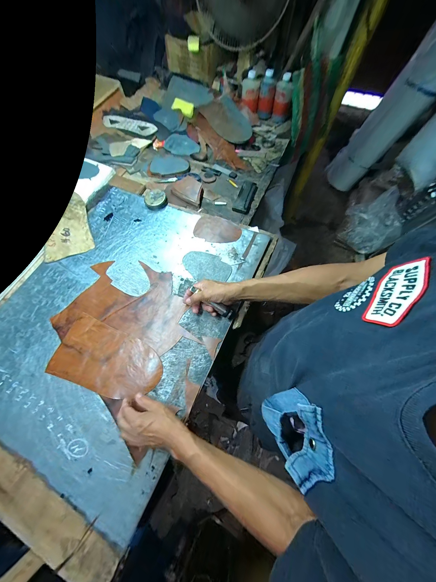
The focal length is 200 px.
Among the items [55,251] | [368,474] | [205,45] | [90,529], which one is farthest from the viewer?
[205,45]

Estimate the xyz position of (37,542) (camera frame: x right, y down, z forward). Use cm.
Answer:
(-34.0, 47.2, 37.5)

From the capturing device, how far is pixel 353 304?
24.9 centimetres

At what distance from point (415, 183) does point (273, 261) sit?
1.081 m

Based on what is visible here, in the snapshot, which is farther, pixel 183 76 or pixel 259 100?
pixel 183 76

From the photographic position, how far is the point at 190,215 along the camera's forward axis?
678 millimetres

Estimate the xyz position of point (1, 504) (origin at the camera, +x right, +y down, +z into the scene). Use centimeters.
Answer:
(-43.1, 42.5, 39.8)

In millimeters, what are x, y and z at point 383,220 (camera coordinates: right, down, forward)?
(1116, -475, 1344)

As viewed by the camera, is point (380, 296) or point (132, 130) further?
point (132, 130)

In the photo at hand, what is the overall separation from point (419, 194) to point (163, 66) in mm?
1591

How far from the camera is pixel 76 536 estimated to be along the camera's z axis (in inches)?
14.66

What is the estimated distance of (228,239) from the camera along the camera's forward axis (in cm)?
62.2

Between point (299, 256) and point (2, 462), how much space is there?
1941mm

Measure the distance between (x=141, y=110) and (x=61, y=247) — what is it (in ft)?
2.712

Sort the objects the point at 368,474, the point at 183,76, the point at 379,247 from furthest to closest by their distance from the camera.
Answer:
the point at 379,247, the point at 183,76, the point at 368,474

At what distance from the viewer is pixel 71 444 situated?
1.429 ft

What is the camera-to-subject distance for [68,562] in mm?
363

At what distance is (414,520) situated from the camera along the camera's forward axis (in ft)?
0.397

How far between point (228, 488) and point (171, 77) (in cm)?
155.7

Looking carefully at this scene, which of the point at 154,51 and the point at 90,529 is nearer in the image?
the point at 90,529

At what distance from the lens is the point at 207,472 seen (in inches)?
12.90

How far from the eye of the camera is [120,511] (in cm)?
38.9

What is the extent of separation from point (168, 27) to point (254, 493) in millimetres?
1808
